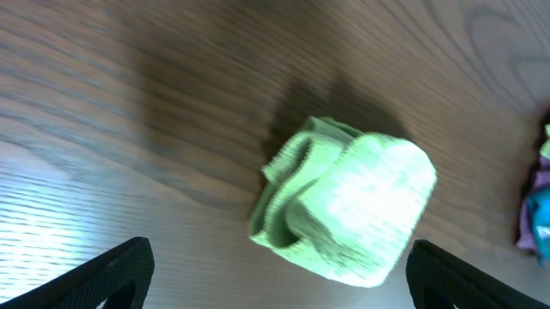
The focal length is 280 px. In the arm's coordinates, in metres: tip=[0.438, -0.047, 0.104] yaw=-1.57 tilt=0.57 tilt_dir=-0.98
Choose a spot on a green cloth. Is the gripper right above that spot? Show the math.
Green cloth: pixel (345, 197)
Where the gripper would land: (198, 181)
Gap right in the picture: about 0.094 m
Gap up in the picture: about -0.013 m
Picture right, in the arm's axes = (cos(yaw), sin(yaw)) = (cos(-1.57), sin(-1.57)) = (0.001, -1.000)
Picture up, in the arm's axes = (-sin(yaw), cos(yaw)) = (1.000, 0.001)
Move = gap right * picture right + gap up * picture up = 0.094 * (0.001, -1.000) + (-0.013) * (1.000, 0.001) = (-0.013, -0.094) m
Goal = tip + move = (0.438, -0.047) + (-0.013, -0.094) = (0.425, -0.141) m
Distance to move = sqrt((-0.013)^2 + (-0.094)^2) = 0.095 m
Lined up (within 0.02 m)? 0.095 >= 0.02, so no
